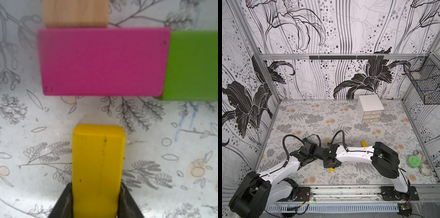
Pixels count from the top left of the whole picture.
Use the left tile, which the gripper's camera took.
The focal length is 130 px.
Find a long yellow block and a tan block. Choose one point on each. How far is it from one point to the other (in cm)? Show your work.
Long yellow block: at (98, 170), depth ≈ 7.9 cm
Tan block: at (75, 12), depth ≈ 5.7 cm
Gap in the image plane ≈ 7.4 cm
Depth gap = 7.9 - 5.7 = 2.2 cm
Distance = sqrt(gap in the image plane^2 + depth gap^2) = sqrt(7.4^2 + 2.2^2) = 7.7 cm
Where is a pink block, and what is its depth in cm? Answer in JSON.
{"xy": [103, 61], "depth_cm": 6.1}
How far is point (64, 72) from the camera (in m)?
0.063
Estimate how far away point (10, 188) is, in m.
0.101
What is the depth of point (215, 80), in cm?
6.2
